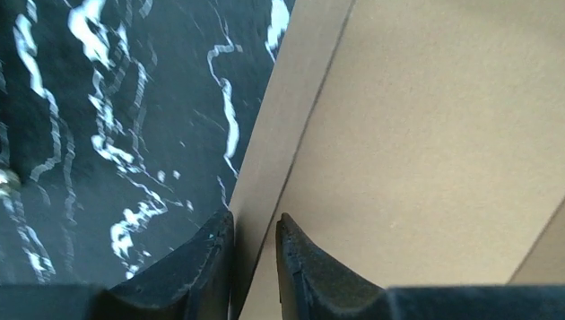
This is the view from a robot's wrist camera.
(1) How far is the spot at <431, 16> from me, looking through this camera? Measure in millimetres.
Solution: The spot at <431, 16> sits about 164 millimetres away.
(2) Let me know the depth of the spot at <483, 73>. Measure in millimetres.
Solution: The depth is 177 millimetres.
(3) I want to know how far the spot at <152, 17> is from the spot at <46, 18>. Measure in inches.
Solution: Looks like 3.1 inches.
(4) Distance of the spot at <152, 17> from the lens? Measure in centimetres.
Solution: Roughly 23.8 centimetres from the viewpoint.
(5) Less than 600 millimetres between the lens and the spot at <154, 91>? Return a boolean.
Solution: true
